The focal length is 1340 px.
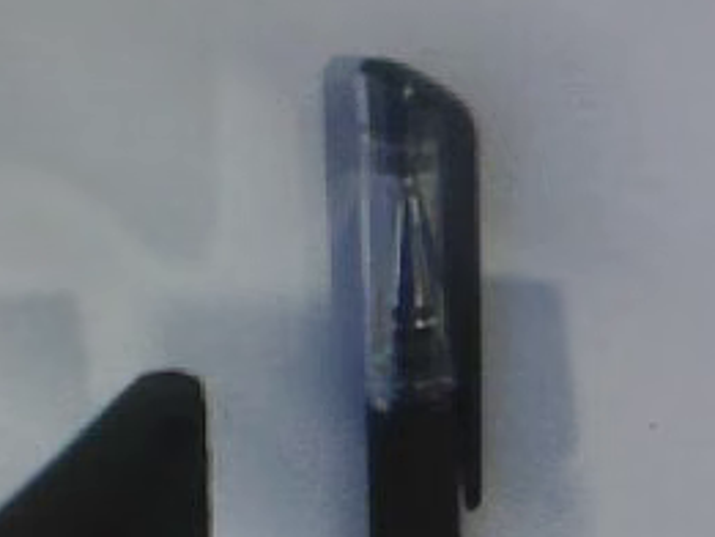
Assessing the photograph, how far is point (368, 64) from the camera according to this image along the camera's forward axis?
140mm

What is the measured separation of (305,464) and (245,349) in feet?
0.048

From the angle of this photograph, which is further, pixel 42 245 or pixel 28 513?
pixel 42 245

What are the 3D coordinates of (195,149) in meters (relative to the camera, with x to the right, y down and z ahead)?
(-0.017, -0.013, 0.146)

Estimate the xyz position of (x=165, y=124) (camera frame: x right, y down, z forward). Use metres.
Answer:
(-0.021, -0.015, 0.145)

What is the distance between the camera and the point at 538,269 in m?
0.149

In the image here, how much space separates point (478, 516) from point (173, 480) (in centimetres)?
5.4

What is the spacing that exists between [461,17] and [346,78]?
0.55 inches

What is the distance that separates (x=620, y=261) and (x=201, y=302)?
46 millimetres

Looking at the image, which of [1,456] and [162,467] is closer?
[162,467]

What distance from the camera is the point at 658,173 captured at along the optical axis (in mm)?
146

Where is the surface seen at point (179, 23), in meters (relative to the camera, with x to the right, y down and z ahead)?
(-0.019, -0.026, 0.143)

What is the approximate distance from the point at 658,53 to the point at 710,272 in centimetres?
2.5

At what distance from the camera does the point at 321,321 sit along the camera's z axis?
0.493ft

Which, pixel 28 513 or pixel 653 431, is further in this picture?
pixel 653 431

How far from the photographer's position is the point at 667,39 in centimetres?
14.3

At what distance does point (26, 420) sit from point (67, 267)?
1.8cm

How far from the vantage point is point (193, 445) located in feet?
0.382

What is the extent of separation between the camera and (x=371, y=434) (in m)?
0.148

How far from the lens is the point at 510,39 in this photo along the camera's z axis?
143 millimetres

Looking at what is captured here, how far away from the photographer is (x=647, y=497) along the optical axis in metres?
0.155
